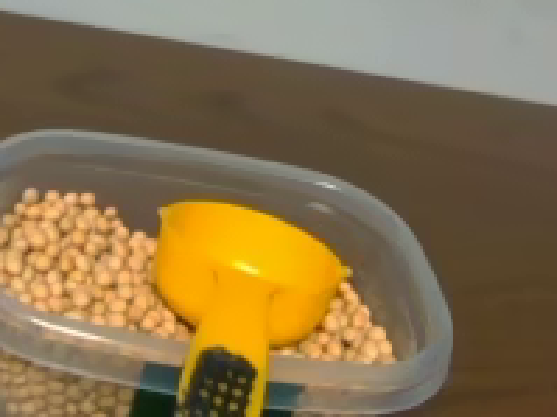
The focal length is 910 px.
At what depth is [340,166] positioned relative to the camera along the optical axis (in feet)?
1.743

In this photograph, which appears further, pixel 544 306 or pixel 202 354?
pixel 544 306

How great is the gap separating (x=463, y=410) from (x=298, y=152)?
199 millimetres

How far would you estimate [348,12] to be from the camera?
636mm

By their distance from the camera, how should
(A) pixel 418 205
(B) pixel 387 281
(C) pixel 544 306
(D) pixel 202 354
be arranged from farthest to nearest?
1. (A) pixel 418 205
2. (C) pixel 544 306
3. (B) pixel 387 281
4. (D) pixel 202 354

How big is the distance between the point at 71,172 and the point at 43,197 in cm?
1.4

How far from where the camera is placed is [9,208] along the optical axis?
1.000ft

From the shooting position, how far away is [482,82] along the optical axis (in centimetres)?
69.0

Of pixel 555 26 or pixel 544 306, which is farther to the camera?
pixel 555 26

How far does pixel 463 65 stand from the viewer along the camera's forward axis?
2.227ft

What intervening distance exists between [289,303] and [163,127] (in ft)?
0.715

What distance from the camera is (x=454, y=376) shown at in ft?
1.292

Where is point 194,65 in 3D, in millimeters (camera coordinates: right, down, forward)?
(-56, -93, 589)

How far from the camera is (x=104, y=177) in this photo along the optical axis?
13.20 inches

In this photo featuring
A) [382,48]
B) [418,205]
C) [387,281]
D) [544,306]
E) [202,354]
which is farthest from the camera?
[382,48]

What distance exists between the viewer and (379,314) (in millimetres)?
333

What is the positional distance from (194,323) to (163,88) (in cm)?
27.6

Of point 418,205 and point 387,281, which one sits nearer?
point 387,281

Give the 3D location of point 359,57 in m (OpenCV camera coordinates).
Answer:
(0.053, -0.106, 0.658)

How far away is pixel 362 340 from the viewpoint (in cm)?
32.3

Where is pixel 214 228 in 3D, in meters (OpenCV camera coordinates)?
(-0.025, 0.007, 0.337)

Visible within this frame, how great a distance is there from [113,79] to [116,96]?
2.1 centimetres

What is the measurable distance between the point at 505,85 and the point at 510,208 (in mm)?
171
